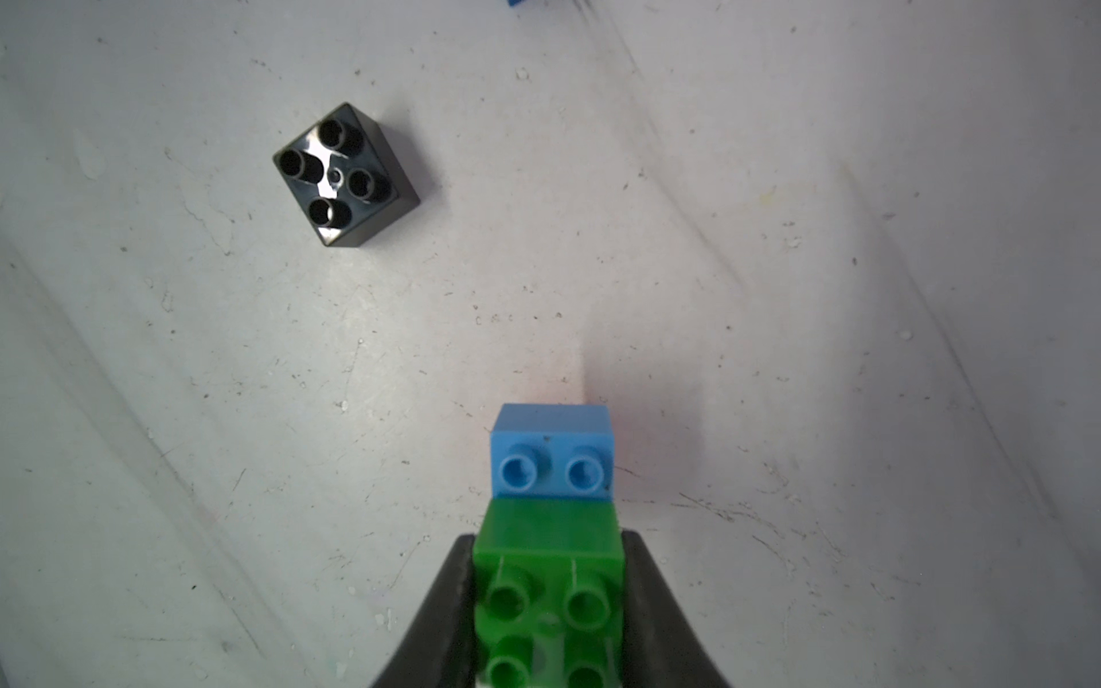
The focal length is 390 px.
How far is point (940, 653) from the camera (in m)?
0.169
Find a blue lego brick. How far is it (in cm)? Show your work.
Position in the image: (552, 442)
Edges: (491, 449), (613, 453)
Apparent span = √((613 - 491)² + (453 - 449)²) = 122 px
Real span ≈ 3.0 cm
Distance from the camera = focal length × real span / apparent span = 390 × 3.0 / 122 = 9.6 cm
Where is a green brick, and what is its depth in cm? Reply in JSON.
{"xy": [548, 546], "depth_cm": 7.6}
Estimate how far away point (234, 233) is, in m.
0.151
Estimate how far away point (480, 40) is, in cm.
13.4
